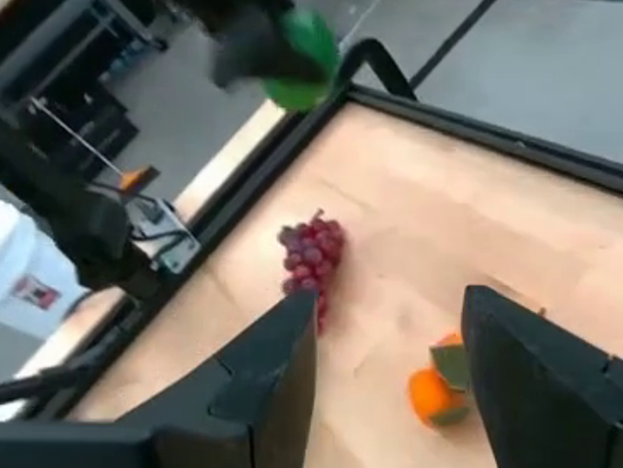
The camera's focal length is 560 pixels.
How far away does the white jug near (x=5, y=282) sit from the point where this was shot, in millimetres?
The depth is 2154 mm.
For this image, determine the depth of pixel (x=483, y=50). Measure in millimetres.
It's roughly 1982 mm from the lens.
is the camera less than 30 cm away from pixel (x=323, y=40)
No.
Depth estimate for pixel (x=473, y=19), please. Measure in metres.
Roughly 2.129 m.
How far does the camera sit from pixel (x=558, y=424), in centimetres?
Around 6.8 cm.
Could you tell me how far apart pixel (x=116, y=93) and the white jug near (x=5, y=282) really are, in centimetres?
Best guess: 248.5 cm.
